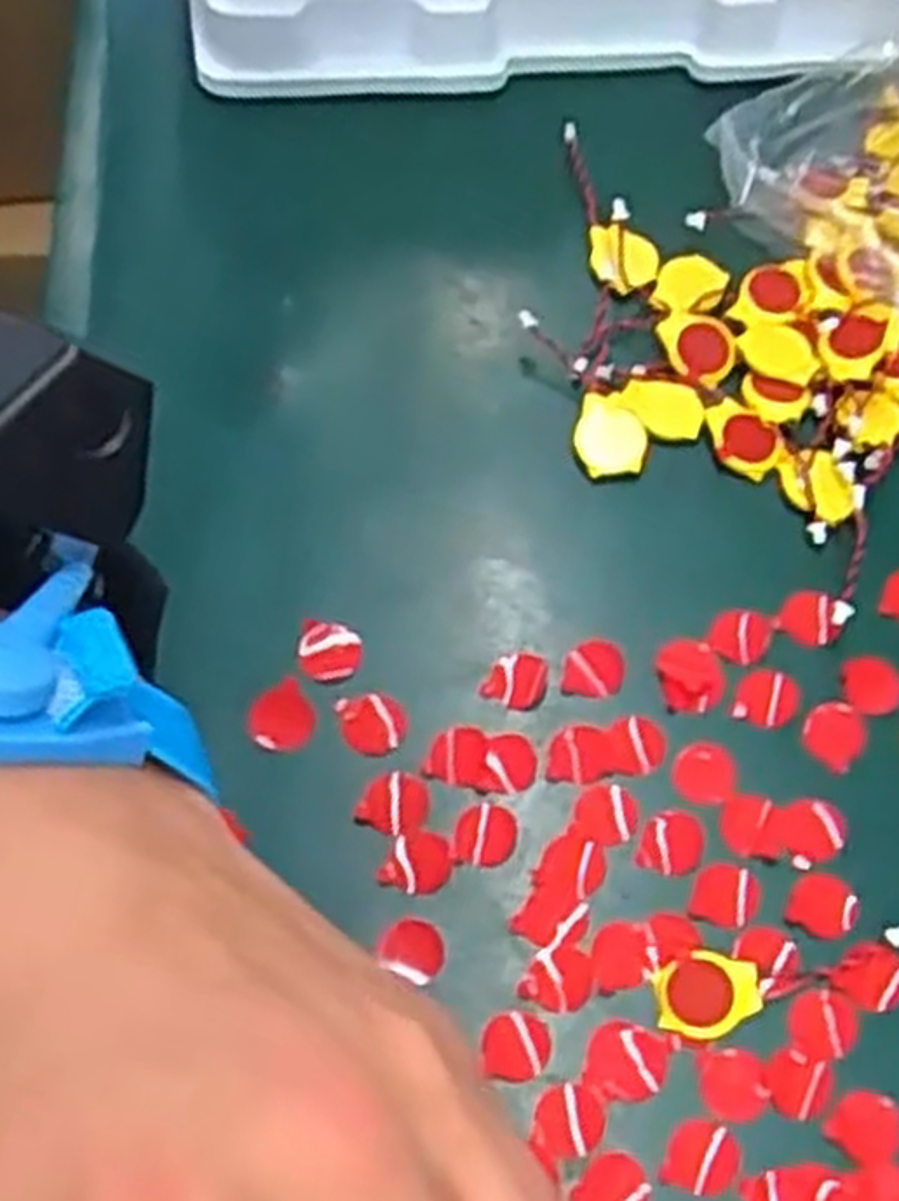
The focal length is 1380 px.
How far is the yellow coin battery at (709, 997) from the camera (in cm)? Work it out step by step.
Edge pixels: (651, 991), (767, 991)
True size: about 2.7 cm
Size in the image = 767 - 651 = 116 px
Depth = focal length * true size / size in the image = 1380 * 2.7 / 116 = 32.1 cm
